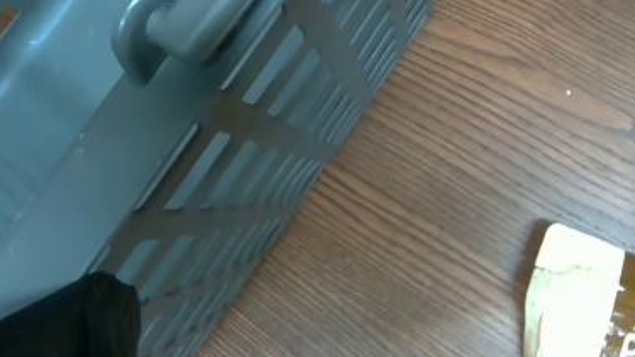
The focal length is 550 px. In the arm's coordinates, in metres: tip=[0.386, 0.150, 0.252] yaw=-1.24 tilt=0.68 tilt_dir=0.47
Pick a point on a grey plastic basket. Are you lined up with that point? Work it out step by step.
Grey plastic basket: at (29, 149)
Where the gripper would land if it went straight down: (434, 253)
Gap right in the picture ≈ -0.272 m
Gap up in the picture ≈ 0.064 m
Picture right, in the arm's axes = (cos(yaw), sin(yaw)) = (cos(-1.24), sin(-1.24)) = (0.325, -0.946)
Picture up, in the arm's axes = (-sin(yaw), cos(yaw)) = (0.946, 0.325)
Move = gap right · picture right + gap up · picture up = -0.272 · (0.325, -0.946) + 0.064 · (0.946, 0.325) = (-0.028, 0.278) m
Goal = tip + move = (0.386, 0.150) + (-0.028, 0.278) = (0.358, 0.428) m
Length of the move = √((-0.028)² + 0.278²) = 0.279 m
Lined up (within 0.02 m)? 0.279 ≥ 0.02, so no
